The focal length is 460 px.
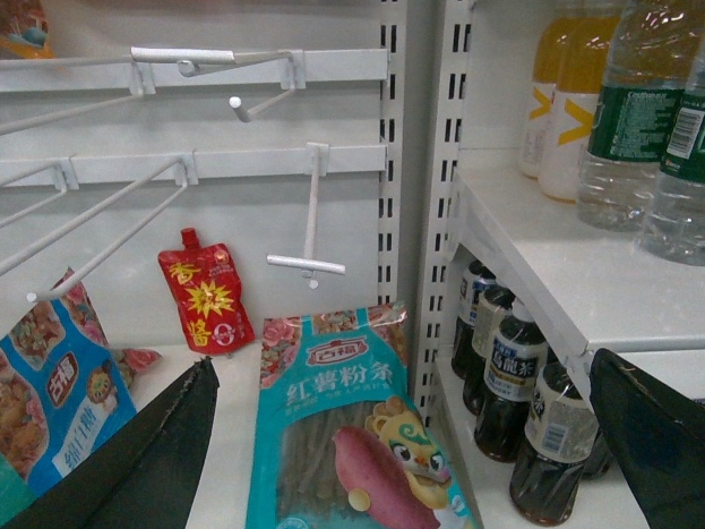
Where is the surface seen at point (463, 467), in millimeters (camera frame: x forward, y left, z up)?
(526, -131, -241)

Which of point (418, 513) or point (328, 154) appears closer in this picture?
point (418, 513)

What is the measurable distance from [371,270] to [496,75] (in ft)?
0.924

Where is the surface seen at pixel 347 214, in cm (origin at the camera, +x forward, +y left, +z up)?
(57.7, 0.6, 6.2)

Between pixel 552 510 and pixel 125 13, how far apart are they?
64.3 cm

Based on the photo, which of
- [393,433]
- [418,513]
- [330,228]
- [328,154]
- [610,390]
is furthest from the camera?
[330,228]

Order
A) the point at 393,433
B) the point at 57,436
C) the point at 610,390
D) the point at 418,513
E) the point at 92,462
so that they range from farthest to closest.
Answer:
1. the point at 393,433
2. the point at 418,513
3. the point at 57,436
4. the point at 610,390
5. the point at 92,462

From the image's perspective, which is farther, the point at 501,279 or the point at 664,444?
the point at 501,279

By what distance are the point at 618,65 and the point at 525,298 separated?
189 millimetres

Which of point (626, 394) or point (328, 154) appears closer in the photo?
point (626, 394)

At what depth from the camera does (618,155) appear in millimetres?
357

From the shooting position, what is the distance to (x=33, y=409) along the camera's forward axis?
31.1 centimetres

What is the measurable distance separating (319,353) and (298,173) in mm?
221

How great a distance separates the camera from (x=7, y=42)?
425 millimetres

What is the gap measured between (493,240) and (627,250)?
0.107m

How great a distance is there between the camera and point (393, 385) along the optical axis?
0.496 m

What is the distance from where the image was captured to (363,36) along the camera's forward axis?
1.577ft

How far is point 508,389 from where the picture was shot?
0.468 m

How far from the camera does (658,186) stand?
332 millimetres

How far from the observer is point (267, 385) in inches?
21.35

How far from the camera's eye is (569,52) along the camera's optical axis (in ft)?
1.321

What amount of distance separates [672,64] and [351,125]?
0.304 metres

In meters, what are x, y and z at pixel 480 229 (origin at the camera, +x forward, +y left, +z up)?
(0.456, -0.129, 0.035)
